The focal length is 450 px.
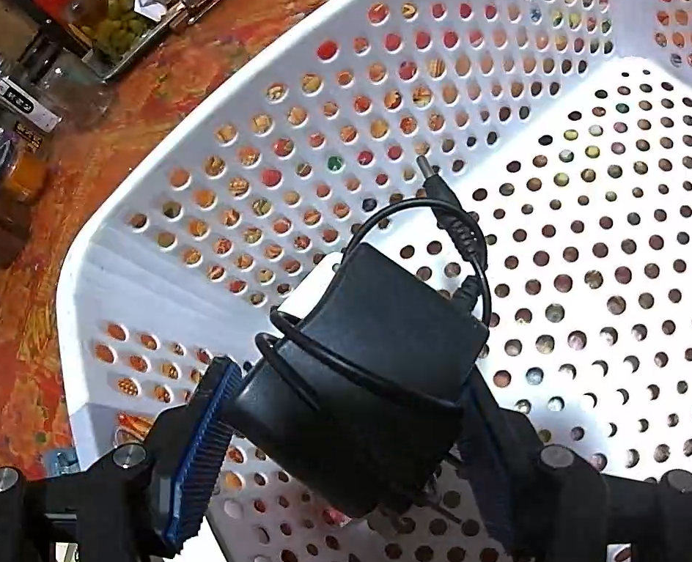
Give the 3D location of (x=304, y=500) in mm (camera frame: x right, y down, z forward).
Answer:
(-18, 95, 178)

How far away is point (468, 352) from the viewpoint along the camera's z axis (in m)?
0.119

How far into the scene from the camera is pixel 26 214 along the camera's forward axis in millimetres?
497

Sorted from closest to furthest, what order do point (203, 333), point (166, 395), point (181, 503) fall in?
point (181, 503)
point (166, 395)
point (203, 333)

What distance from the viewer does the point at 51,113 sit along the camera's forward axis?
0.540 m

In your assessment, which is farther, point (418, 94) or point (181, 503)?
point (418, 94)

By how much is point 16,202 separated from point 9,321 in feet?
0.545

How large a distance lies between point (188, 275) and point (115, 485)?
13.4 centimetres

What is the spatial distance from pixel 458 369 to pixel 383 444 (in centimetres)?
2.8

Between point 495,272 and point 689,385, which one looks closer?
point 689,385

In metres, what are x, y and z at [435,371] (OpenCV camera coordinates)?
(0.024, 0.024, 0.117)

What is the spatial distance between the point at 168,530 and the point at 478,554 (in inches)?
5.83

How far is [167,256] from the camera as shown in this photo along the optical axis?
0.594 ft

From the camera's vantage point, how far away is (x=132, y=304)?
0.170 metres

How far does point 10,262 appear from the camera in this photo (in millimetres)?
492

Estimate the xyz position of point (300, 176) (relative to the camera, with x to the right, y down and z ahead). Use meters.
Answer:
(-0.019, -0.043, 0.183)

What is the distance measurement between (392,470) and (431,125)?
14.9cm

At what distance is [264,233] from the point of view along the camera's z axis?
0.195 meters

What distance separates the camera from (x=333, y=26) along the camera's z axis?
0.459 ft

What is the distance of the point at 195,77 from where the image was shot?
1.397 feet

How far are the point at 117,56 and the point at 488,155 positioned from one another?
0.532 metres

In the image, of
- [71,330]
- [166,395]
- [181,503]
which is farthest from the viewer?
[166,395]
